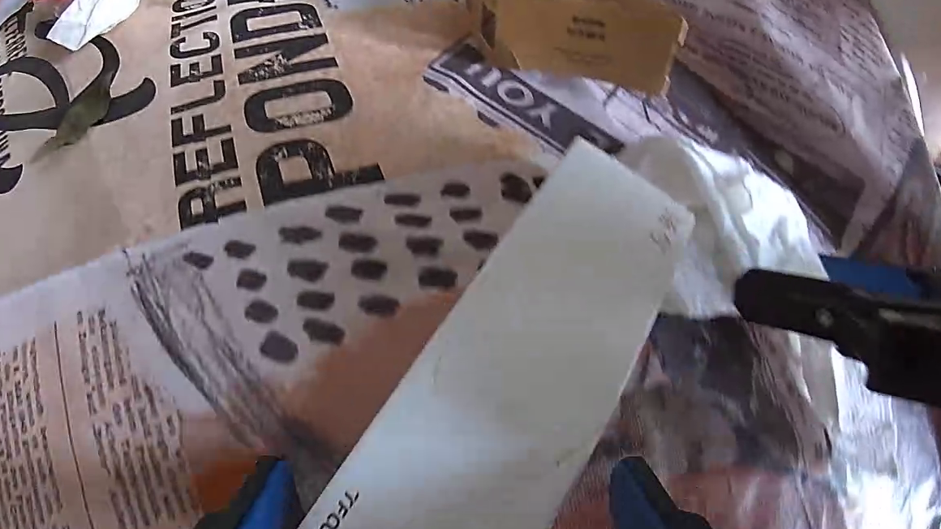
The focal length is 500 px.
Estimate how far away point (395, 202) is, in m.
0.15
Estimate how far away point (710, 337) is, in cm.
15.6
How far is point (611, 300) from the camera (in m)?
0.12
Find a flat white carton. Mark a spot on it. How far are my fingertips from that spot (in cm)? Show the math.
Where the fingertips would meet: at (450, 464), depth ≈ 13.1 cm
Flat white carton: at (500, 397), depth ≈ 11.2 cm
Ahead = object depth - fingertip depth = 11.2 - 13.1 = -1.9 cm
Right of the fingertips ≈ 1.1 cm
Down from the fingertips ≈ -2.1 cm
Straight-line distance = sqrt(ahead^2 + right^2 + down^2) = sqrt((-1.9)^2 + 1.1^2 + (-2.1)^2) = 3.0 cm
